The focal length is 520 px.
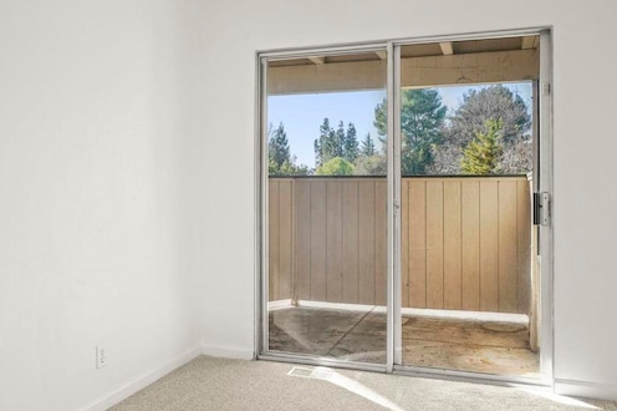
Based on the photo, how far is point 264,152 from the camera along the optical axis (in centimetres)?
367

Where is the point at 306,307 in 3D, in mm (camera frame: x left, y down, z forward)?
(12, 703, 3606)

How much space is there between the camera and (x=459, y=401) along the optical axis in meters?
2.86

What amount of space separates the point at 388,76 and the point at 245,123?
103cm

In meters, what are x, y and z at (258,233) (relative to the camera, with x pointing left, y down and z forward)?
(0.35, 0.20, 3.65)

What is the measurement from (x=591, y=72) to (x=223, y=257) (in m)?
2.59

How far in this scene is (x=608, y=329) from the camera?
9.41 ft

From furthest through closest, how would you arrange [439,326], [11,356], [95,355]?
[439,326], [95,355], [11,356]

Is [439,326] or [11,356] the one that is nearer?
[11,356]

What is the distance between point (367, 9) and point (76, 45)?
5.75ft

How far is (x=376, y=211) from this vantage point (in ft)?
11.2

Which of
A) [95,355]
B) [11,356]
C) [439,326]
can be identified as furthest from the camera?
[439,326]

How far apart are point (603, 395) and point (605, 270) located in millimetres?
696

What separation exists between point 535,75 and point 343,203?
1425 millimetres

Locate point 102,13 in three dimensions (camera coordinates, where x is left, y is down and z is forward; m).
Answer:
(1.10, -1.03, 2.81)

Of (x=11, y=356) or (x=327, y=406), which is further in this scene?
(x=327, y=406)

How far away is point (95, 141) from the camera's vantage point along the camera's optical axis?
9.07 ft

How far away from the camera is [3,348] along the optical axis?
7.33 feet

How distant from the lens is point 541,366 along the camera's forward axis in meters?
3.06

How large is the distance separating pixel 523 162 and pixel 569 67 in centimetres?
59

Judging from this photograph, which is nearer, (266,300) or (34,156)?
(34,156)

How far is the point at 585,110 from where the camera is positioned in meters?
2.90

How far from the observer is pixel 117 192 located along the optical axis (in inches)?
115
